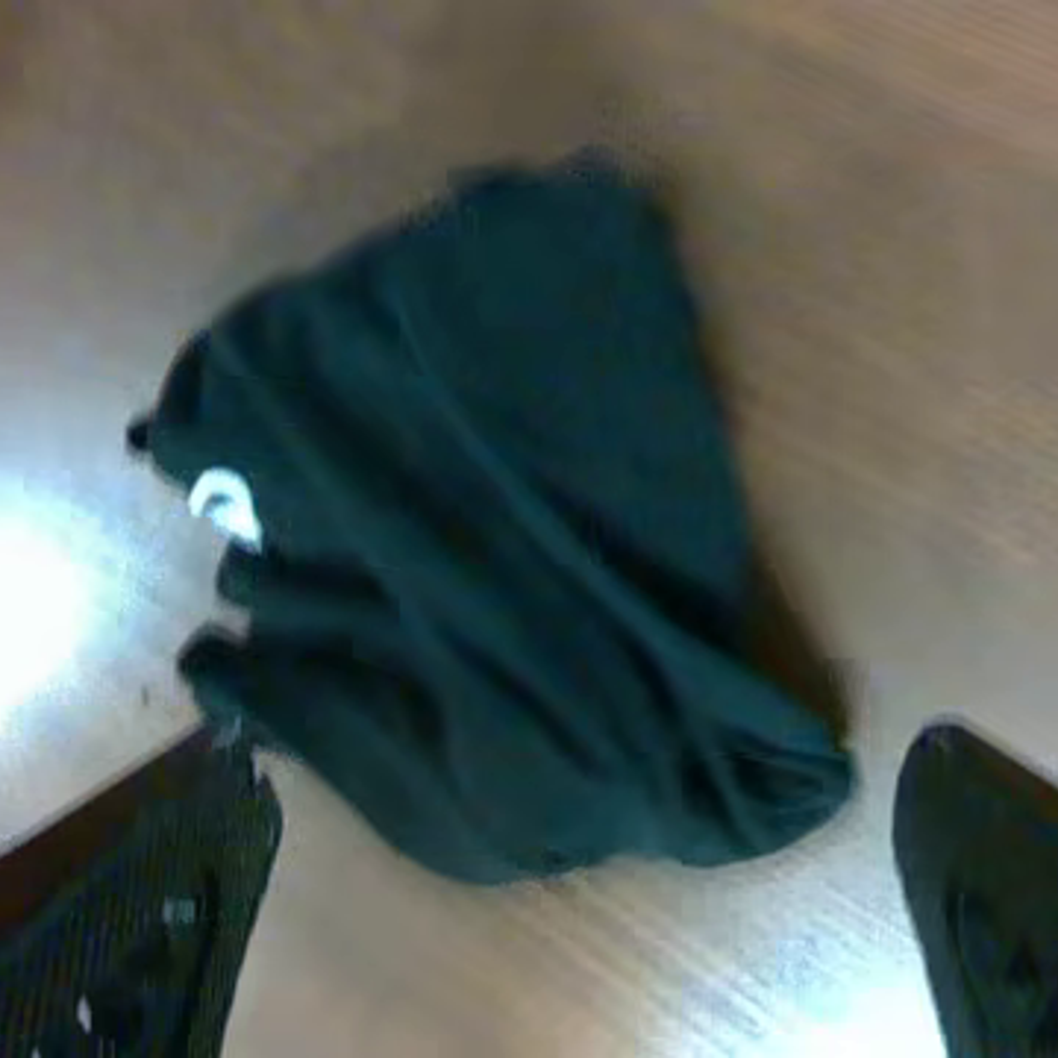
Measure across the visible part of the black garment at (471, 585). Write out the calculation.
Actual span ≈ 17.5 cm
Edges: (356, 249), (568, 869)
Span in the image = √((568 - 356)² + (869 - 249)²) = 655 px
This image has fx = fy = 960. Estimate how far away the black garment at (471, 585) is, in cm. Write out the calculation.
Distance = focal length × actual span / span in the image = 960 × 17.5 / 655 = 25.6 cm
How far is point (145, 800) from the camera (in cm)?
7.4
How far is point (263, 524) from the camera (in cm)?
25.9
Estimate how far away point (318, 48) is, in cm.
29.4
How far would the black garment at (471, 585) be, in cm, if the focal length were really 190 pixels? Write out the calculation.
Distance = focal length × actual span / span in the image = 190 × 17.5 / 655 = 5.1 cm
